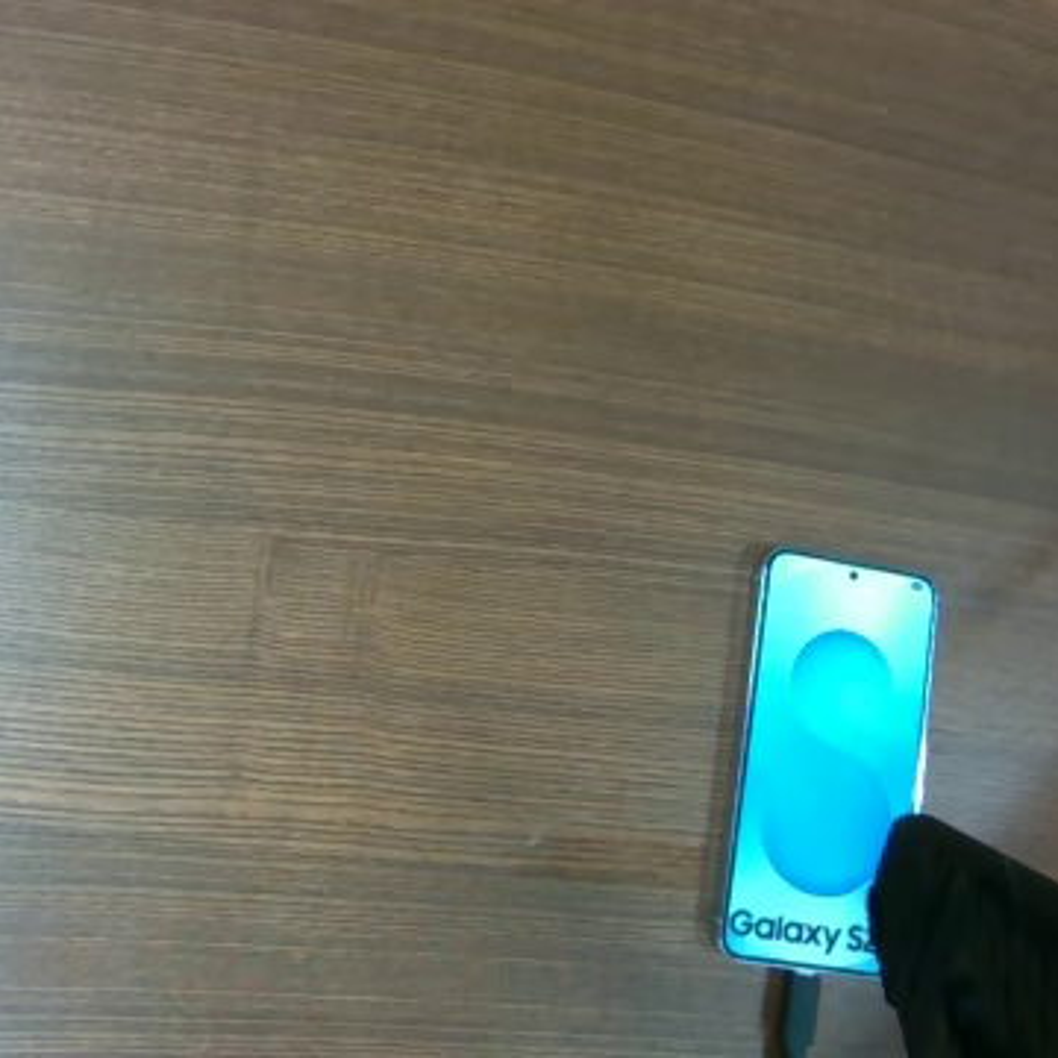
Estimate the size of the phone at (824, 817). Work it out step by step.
Actual size ≈ 14.6 cm
Edges: (807, 971), (852, 565)
Apparent size = √((852 - 807)² + (971 - 565)²) = 408 px
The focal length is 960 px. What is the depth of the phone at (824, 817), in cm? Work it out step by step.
Depth = focal length × actual size / apparent size = 960 × 14.6 / 408 = 34.4 cm
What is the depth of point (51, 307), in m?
0.32
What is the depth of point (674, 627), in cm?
34.7
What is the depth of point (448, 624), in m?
0.33
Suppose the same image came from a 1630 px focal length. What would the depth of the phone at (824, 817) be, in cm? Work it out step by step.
Depth = focal length × actual size / apparent size = 1630 × 14.6 / 408 = 58.3 cm
